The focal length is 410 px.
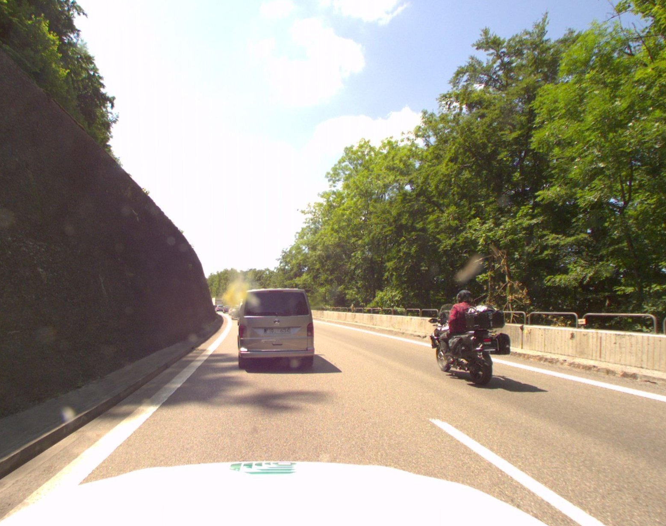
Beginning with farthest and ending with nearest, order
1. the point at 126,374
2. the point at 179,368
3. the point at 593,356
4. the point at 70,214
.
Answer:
1. the point at 593,356
2. the point at 179,368
3. the point at 70,214
4. the point at 126,374

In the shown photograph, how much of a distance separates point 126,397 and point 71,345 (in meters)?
1.48

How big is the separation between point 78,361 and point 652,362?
36.8 ft

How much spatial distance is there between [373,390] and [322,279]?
5361 cm

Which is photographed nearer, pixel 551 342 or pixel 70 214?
pixel 70 214

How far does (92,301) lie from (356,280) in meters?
36.9

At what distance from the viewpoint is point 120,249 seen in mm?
11564

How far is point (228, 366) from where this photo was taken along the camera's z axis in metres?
10.1

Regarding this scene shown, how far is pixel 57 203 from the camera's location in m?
8.06

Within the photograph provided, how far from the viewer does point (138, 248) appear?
13.7 meters

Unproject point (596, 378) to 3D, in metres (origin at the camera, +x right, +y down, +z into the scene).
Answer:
(5.04, 2.30, 9.05)

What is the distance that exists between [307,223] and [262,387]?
208 feet

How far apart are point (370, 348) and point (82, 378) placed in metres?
10.2

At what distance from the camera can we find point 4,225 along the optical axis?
581cm

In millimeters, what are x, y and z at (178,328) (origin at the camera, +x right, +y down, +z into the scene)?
(-6399, 2642, 16050)

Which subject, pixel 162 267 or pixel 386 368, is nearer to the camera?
pixel 386 368

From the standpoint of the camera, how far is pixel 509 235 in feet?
84.3

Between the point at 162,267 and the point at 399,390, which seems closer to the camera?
the point at 399,390

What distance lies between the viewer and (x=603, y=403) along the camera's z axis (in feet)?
22.7

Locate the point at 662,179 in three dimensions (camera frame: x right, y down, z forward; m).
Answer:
(9.73, -2.38, 15.01)

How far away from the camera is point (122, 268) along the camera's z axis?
11.2 meters

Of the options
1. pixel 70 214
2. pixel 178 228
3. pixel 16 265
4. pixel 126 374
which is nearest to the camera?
pixel 16 265

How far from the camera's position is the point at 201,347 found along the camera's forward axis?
15036 mm
